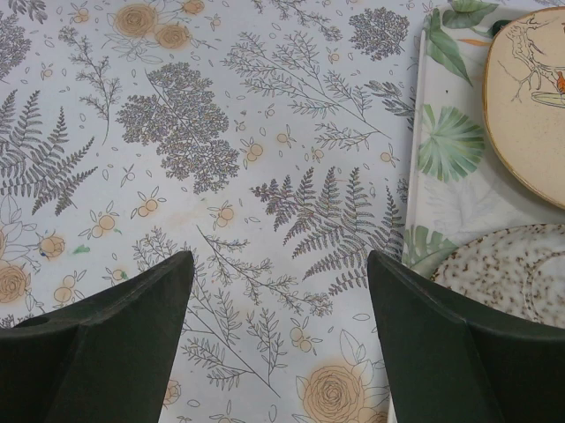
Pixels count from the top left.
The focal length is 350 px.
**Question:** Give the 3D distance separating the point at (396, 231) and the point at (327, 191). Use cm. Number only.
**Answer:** 6.3

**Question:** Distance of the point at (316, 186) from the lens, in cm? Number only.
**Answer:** 28.2

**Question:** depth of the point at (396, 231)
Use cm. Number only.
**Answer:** 27.4

